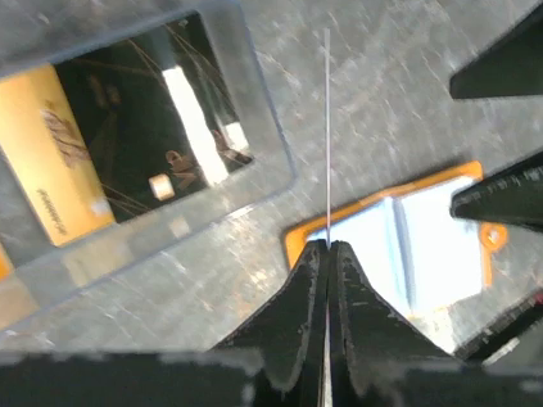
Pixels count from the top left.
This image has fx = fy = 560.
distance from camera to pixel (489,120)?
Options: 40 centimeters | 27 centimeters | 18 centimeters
40 centimeters

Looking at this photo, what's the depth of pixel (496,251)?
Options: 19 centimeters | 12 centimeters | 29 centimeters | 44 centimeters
44 centimeters

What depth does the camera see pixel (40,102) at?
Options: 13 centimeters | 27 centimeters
27 centimeters

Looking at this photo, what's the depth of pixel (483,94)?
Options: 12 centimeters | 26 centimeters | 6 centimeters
26 centimeters

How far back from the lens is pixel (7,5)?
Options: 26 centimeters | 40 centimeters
26 centimeters

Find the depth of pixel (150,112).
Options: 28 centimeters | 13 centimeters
28 centimeters

